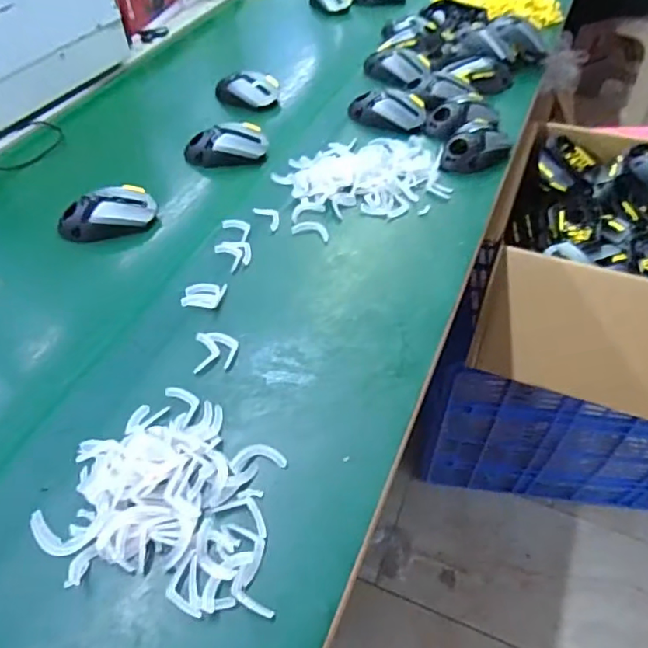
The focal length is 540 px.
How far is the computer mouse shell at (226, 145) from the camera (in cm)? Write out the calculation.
Opposite edges: (184, 148), (268, 142)
Physical span: about 11.9 cm
Span in pixels = sqrt((268 - 184)^2 + (148 - 142)^2) = 84 px
Depth = focal length * physical span / span in pixels = 540 * 11.9 / 84 = 76.5 cm
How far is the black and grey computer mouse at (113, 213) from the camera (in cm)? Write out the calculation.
Opposite edges: (57, 224), (156, 203)
Physical span: about 12.6 cm
Span in pixels = sqrt((156 - 57)^2 + (224 - 203)^2) = 101 px
Depth = focal length * physical span / span in pixels = 540 * 12.6 / 101 = 67.4 cm
